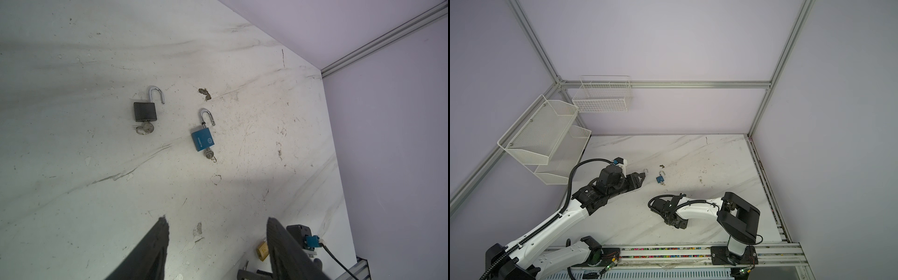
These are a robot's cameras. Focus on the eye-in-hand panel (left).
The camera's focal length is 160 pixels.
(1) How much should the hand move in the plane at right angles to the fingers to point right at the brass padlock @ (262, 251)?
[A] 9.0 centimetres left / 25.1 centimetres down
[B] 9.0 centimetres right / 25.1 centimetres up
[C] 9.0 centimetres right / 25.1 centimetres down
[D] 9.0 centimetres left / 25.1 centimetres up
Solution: [C] 9.0 centimetres right / 25.1 centimetres down
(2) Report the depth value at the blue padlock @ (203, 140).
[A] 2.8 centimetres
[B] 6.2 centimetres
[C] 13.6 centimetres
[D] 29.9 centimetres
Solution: [D] 29.9 centimetres
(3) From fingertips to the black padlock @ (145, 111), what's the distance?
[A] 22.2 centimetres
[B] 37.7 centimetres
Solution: [A] 22.2 centimetres
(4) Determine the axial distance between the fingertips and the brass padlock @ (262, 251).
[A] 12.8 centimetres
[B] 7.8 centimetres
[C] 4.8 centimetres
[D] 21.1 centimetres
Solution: [A] 12.8 centimetres
